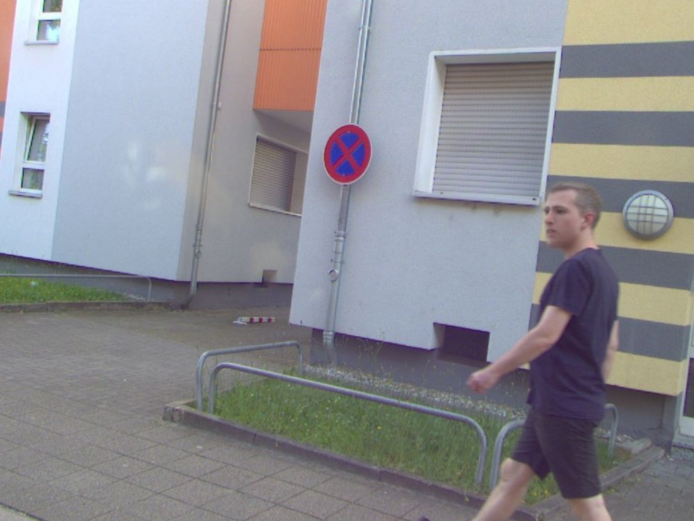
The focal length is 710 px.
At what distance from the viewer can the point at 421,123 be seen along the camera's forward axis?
22.7 ft

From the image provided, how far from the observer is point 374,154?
7.02 m

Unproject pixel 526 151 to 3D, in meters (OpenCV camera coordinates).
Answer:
(1.70, -0.99, 6.70)

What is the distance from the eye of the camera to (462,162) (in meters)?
7.04

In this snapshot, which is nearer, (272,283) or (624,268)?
(624,268)

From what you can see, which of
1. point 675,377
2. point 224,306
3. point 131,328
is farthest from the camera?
point 224,306

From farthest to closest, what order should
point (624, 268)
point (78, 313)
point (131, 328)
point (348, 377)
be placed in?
point (78, 313), point (131, 328), point (348, 377), point (624, 268)

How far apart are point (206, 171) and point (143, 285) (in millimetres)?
2251

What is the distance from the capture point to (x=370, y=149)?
6996 millimetres

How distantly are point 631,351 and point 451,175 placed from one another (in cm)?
425

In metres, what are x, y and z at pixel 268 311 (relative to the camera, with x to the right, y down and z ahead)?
(-1.56, 0.98, 14.02)

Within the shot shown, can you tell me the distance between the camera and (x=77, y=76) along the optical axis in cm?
1301

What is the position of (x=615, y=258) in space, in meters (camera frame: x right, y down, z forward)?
(1.08, -0.01, 2.84)

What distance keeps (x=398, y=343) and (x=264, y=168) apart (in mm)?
8249

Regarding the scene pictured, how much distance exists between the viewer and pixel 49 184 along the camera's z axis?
43.4ft

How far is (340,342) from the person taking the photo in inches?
294

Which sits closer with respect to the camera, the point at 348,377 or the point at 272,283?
the point at 348,377

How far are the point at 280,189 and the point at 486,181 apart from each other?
870cm

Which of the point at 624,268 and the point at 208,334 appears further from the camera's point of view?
the point at 208,334

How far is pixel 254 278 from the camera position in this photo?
14015mm

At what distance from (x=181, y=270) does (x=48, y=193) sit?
10.9 feet

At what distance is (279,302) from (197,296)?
2.95m

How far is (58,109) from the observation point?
13195 mm
